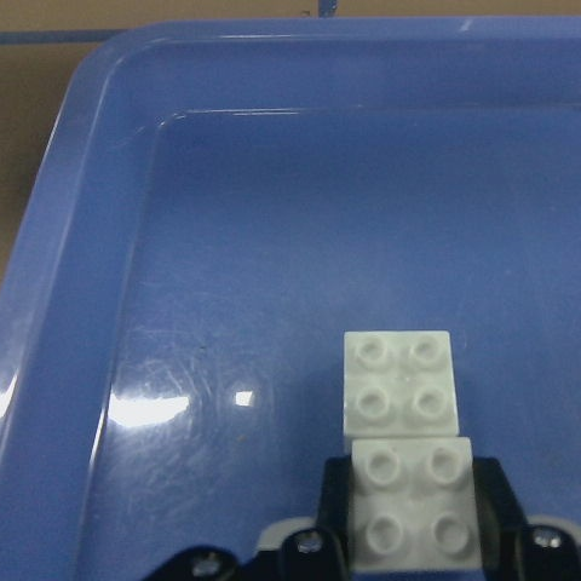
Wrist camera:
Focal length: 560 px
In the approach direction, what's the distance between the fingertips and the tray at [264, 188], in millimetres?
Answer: Approx. 75 millimetres.
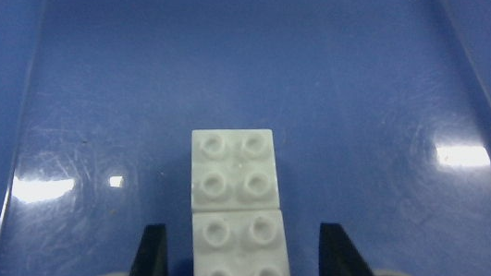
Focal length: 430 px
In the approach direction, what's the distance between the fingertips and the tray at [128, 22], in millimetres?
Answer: Approx. 75 millimetres.
